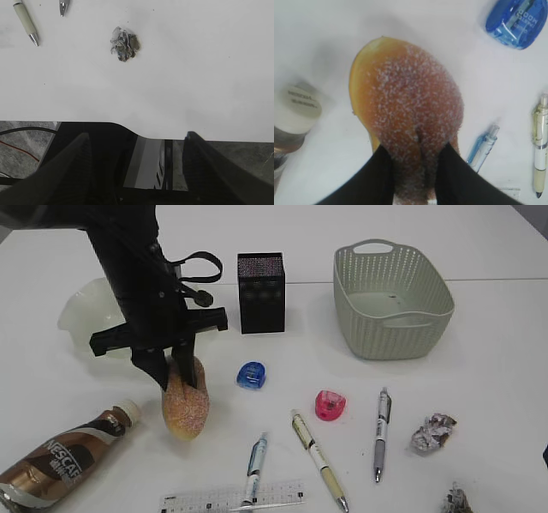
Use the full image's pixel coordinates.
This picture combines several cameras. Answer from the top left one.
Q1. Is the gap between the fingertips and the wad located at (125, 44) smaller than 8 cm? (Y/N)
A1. N

